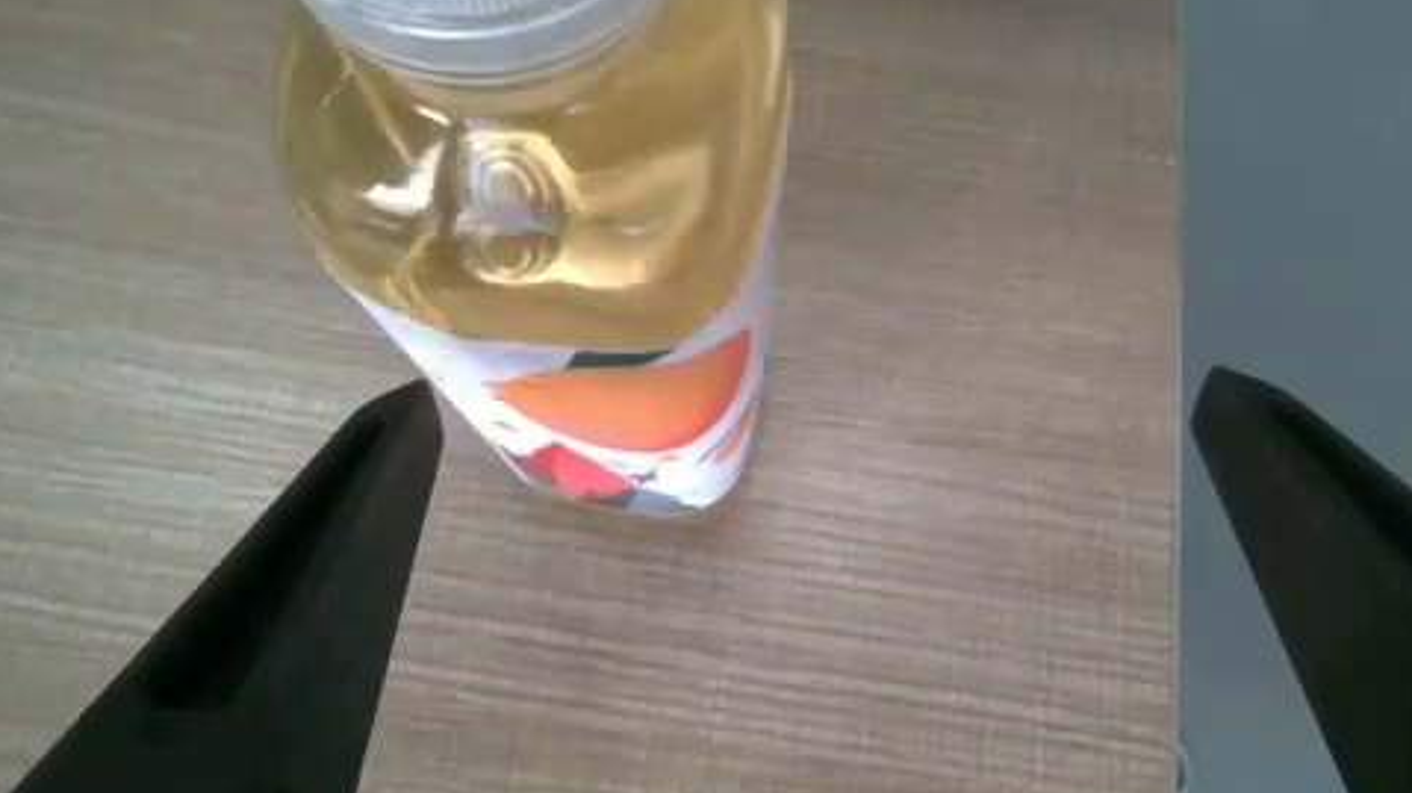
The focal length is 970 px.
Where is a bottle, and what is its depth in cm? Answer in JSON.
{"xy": [535, 95], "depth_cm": 9.1}
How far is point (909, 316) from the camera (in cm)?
26.3
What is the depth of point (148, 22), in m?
0.288
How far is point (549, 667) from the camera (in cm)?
23.3
